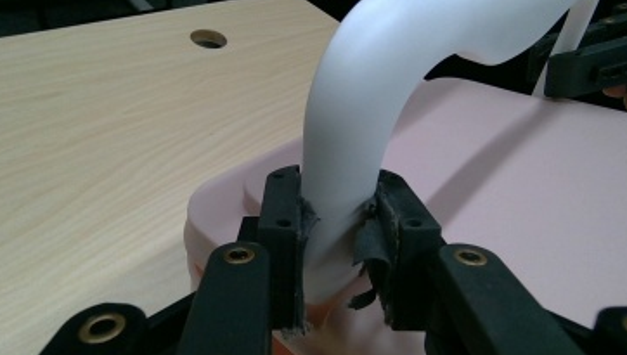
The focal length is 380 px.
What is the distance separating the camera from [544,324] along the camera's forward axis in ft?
0.184

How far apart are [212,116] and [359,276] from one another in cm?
34.6

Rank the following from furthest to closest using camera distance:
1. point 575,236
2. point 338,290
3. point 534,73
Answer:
point 534,73 → point 575,236 → point 338,290

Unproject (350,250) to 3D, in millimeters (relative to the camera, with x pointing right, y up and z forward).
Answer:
(9, -19, 97)

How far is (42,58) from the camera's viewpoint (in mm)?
395

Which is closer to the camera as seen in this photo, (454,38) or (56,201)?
(454,38)

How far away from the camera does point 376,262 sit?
83mm

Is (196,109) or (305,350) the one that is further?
(196,109)

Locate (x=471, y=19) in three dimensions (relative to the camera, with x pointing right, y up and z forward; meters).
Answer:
(0.036, 0.036, 0.088)

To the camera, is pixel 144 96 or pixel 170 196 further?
pixel 144 96

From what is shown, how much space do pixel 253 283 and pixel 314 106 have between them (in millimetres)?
40

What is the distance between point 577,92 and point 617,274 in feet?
0.428

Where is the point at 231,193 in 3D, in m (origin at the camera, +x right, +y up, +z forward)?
(-0.034, -0.006, 0.153)

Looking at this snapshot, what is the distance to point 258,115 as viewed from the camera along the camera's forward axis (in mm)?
431

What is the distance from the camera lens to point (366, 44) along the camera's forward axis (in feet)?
0.257

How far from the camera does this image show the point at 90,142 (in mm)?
337

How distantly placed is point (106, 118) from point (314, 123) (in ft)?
1.139

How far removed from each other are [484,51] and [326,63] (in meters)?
0.045

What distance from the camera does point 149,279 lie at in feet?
0.887

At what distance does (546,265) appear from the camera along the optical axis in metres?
0.113

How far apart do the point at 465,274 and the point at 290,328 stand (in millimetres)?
39

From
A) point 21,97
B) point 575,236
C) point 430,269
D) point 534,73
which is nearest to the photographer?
point 430,269

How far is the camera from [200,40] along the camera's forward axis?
20.61 inches
